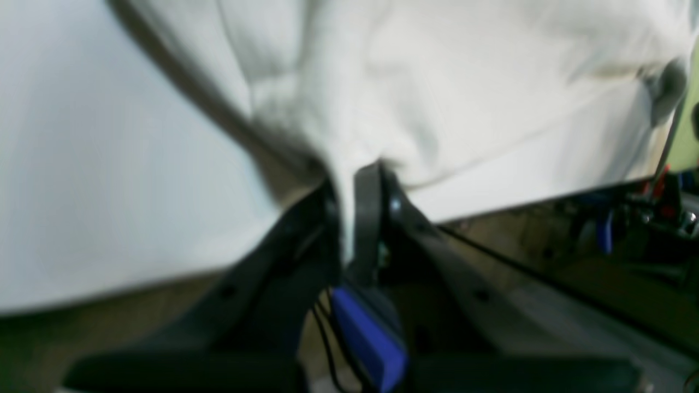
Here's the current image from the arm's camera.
Input: Of the two, the surface at (183, 189) and the surface at (381, 313), which one is farther back?
Output: surface at (381, 313)
Input: What is the Euclidean distance between the surface at (63, 108) and the surface at (178, 249) in millimeters? Just the number.
Output: 58
Input: From this vantage point, how far off is the surface at (33, 180) in millimeters? Just the number.
Output: 89
